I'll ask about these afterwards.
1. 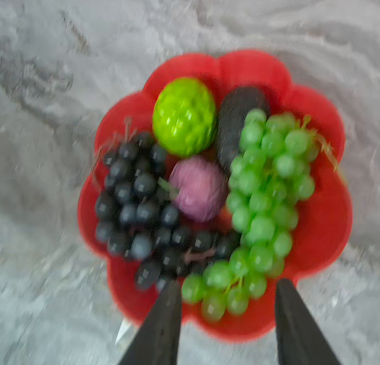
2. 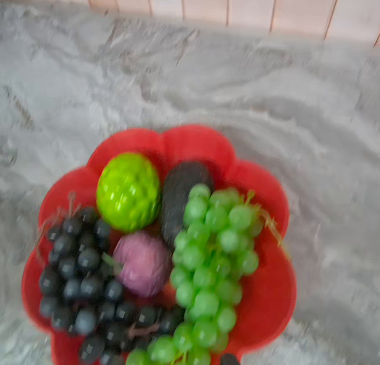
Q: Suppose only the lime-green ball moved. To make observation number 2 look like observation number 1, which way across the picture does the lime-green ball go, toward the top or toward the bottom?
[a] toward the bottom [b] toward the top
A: [b] toward the top
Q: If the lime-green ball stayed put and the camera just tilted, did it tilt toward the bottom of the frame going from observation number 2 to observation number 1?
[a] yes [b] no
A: [a] yes
